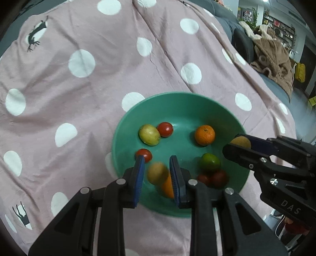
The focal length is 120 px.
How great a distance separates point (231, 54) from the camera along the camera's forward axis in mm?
323

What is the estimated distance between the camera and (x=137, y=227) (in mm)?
134

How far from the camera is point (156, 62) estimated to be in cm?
33.9

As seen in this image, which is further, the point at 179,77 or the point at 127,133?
the point at 179,77

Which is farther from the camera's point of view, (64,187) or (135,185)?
(64,187)

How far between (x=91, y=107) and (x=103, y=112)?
0.036 meters

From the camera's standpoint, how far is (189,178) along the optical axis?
0.271 feet

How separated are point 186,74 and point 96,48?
0.263 meters

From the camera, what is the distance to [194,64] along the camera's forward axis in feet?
1.071

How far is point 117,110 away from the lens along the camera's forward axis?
0.305 metres

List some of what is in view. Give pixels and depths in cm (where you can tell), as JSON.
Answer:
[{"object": "pink dotted blanket", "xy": [99, 82], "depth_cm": 26.6}, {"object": "small tomato", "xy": [145, 154]}, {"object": "lime", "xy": [210, 163], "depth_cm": 18.2}, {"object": "yellow-green fruit", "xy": [157, 173]}, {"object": "pale green fruit", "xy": [149, 135], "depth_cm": 21.7}, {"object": "green bowl", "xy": [197, 106], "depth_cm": 22.7}]

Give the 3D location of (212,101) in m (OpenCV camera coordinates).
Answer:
(0.100, -0.050, 0.204)

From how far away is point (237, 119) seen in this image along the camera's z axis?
0.173 metres

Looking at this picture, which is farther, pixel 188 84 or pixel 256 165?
pixel 188 84

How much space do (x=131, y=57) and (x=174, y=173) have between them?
332 mm

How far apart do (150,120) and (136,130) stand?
35mm

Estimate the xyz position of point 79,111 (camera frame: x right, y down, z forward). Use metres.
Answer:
(-0.199, -0.044, 0.258)

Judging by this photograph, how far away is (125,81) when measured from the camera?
0.314 metres
